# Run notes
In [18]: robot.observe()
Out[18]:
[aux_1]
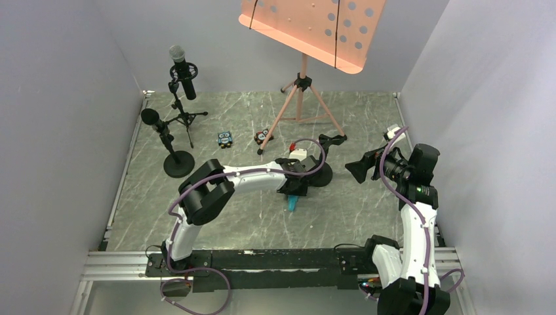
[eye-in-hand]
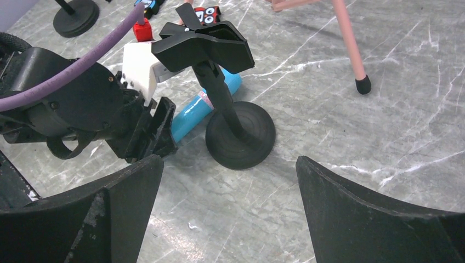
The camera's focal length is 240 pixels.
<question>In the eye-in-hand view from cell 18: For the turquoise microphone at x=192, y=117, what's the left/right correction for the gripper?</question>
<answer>left: 6.3 cm</answer>
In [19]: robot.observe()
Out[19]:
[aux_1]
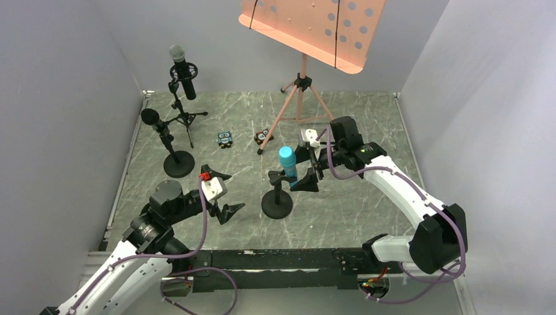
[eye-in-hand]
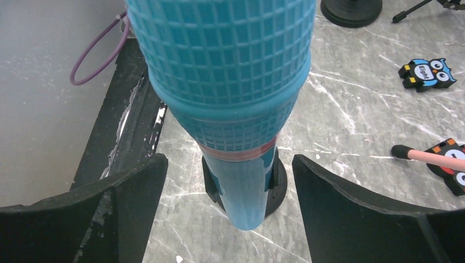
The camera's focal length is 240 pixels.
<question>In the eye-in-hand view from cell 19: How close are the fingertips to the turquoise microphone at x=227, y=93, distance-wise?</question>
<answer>~9.0 cm</answer>
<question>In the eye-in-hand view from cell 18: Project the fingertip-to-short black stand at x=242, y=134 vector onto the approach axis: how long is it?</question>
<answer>~14.4 cm</answer>
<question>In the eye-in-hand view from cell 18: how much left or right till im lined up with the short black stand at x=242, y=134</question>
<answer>right: 1.3 cm</answer>
